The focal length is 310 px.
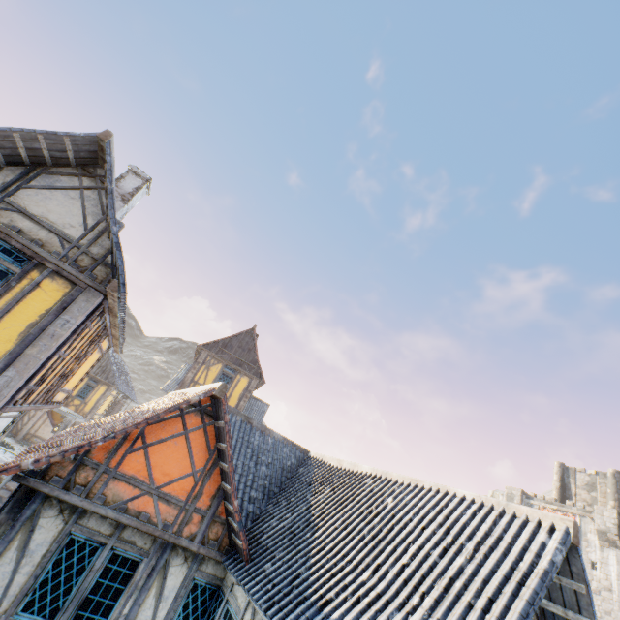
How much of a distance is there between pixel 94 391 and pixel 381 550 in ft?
89.9

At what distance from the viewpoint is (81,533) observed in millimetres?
6035

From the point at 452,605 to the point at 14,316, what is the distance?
30.5 feet

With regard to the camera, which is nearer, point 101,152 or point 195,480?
point 195,480

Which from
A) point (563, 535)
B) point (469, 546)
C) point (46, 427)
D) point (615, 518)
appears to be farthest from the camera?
point (615, 518)

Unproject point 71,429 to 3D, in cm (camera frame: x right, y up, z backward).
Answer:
(-836, -419, -1085)

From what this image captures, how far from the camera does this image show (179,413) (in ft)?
22.7

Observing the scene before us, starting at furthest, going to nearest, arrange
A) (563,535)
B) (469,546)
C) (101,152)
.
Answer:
1. (101,152)
2. (469,546)
3. (563,535)

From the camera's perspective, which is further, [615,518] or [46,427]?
[615,518]

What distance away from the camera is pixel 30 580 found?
5543 mm

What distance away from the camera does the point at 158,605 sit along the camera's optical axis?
6324mm

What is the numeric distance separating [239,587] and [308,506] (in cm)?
208

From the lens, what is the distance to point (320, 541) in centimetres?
623

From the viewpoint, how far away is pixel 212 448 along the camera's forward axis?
7.13 m

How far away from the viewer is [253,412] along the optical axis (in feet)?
81.4

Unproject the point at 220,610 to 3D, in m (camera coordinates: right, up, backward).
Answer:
(-1.86, -6.24, -6.43)

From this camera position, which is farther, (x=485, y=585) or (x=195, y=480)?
(x=195, y=480)

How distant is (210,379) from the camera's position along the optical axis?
19516 mm

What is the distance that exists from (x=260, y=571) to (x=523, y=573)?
443cm

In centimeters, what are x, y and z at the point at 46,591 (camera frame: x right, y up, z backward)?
(-480, -511, -563)

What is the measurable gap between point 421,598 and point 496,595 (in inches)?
37.9

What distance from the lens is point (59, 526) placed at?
5930 millimetres

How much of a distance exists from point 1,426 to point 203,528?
25.6 feet
